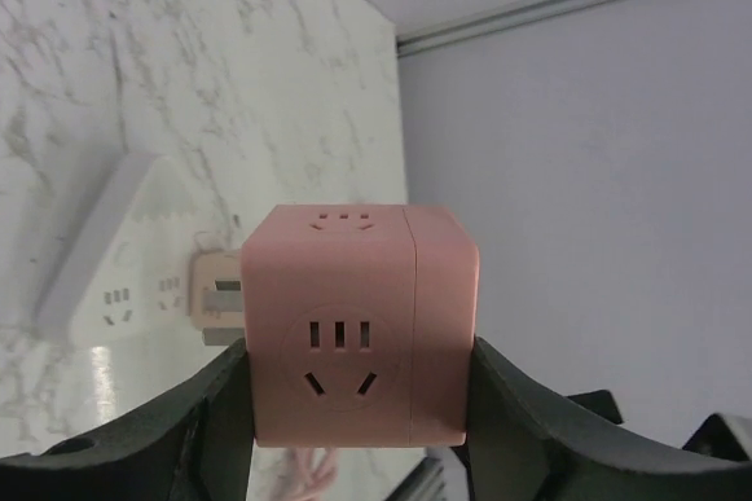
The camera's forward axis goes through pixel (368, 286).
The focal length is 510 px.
<question>How is the white strip positioned relative to the camera? Give its x, y, z in millimetres, where the axes are x right, y up, z backward.</question>
<answer>(-158, 20, -303)</answer>
